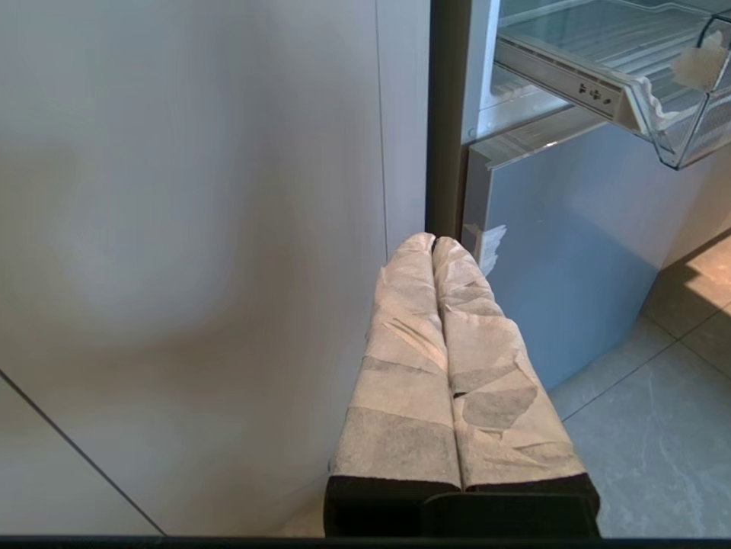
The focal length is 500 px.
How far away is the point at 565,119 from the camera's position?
0.666 meters

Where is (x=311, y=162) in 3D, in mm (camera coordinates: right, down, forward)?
(-60, -124, 556)

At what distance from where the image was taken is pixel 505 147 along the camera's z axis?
62.4cm

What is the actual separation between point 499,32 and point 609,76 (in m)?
0.161

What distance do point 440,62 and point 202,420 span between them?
1.910 feet

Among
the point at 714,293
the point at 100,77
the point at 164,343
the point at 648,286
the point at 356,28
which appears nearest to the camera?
the point at 100,77

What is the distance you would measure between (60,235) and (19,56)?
0.157 m

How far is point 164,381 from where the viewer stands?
25.47 inches

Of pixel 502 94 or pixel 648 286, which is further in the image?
pixel 648 286

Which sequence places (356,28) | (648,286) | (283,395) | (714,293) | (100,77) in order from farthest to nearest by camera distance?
(714,293) > (648,286) > (283,395) > (356,28) > (100,77)

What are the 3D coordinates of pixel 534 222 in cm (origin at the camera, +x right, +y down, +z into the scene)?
(24.3, -7.6, 71.1)

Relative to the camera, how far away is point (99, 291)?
1.714ft

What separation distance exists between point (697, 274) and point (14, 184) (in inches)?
66.33

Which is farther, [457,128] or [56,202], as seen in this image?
[457,128]

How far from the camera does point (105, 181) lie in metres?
0.457

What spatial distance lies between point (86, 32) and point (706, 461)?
53.80 inches

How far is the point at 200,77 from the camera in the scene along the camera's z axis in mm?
442

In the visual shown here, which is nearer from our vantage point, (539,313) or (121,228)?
(121,228)

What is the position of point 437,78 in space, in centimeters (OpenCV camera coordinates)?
(8.7, -23.8, 60.6)

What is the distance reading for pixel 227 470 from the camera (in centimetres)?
84.7

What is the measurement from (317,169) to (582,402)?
0.993 meters

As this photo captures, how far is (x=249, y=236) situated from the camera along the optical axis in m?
0.574

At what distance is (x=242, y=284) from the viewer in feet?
2.011
